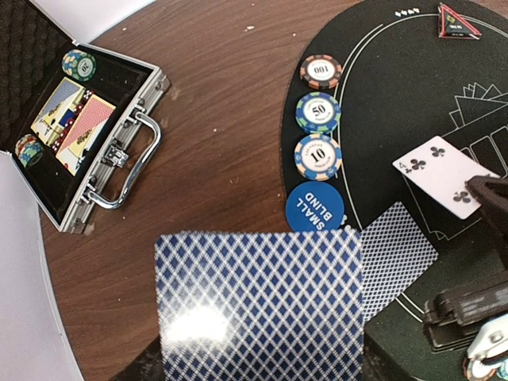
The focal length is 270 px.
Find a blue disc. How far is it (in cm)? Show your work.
Location: (314, 205)
Endpoints: (286, 206), (344, 206)
Span in the image = 344 − 286 = 58 px
True span ≈ 4.8 cm
Depth = focal length × true span ÷ span in the image = 270 × 4.8 ÷ 58 = 22.3 cm
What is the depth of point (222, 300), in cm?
7.0
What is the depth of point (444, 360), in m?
0.169
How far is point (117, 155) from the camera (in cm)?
24.1
